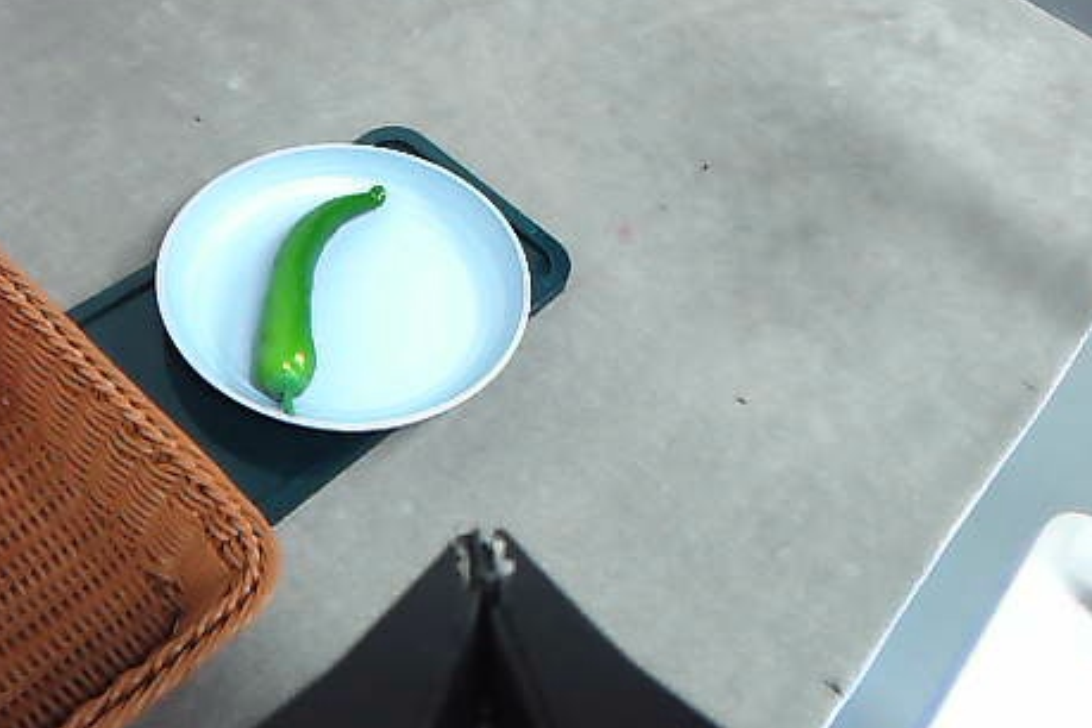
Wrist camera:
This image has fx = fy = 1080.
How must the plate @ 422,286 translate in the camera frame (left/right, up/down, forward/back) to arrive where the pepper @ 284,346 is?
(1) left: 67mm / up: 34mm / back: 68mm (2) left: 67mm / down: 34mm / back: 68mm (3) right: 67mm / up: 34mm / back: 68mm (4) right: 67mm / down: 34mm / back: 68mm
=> 2
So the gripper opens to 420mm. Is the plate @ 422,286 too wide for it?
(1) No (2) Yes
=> 1
